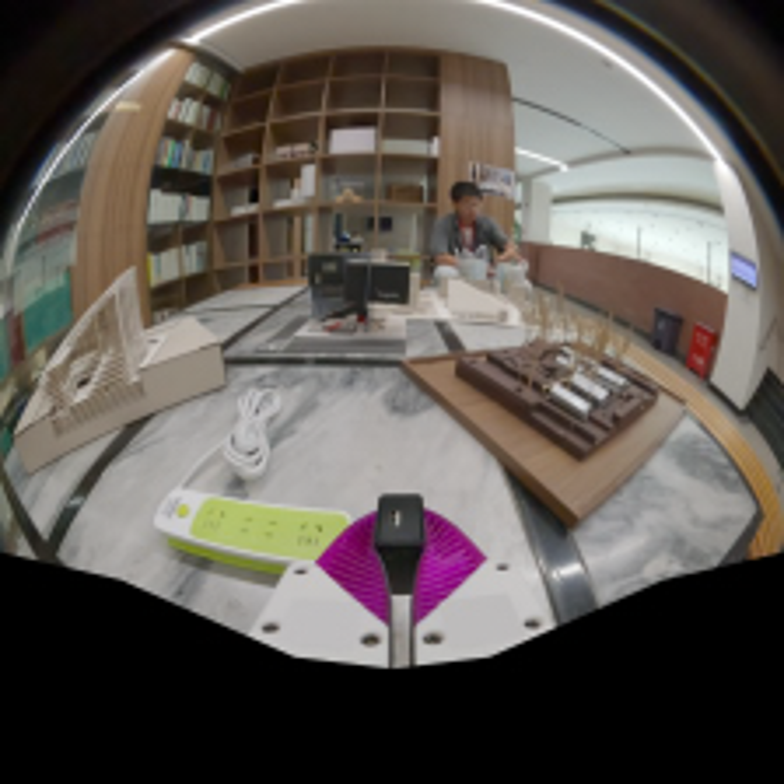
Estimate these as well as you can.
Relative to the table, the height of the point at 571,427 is 1 inch.
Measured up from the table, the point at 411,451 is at 0 inches.
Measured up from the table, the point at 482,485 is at 0 inches.
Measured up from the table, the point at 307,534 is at 1 inch.
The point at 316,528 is 1 inch above the table.
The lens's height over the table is 10 inches.
